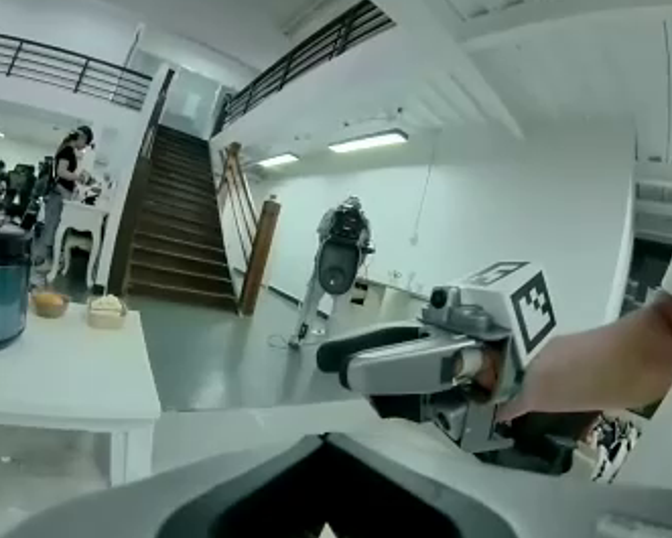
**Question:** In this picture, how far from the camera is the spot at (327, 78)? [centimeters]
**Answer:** 300 cm.

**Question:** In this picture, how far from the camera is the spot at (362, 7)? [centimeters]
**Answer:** 289 cm.

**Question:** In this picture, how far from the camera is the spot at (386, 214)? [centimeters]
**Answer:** 370 cm.

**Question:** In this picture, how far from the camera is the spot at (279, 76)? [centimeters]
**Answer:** 432 cm.

